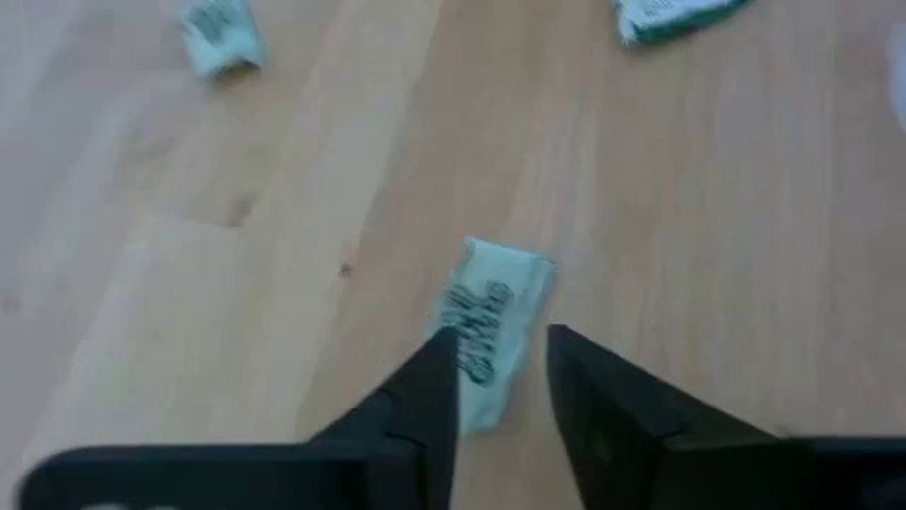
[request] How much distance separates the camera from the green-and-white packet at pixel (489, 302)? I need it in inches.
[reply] It's roughly 5.6 inches from the lens.
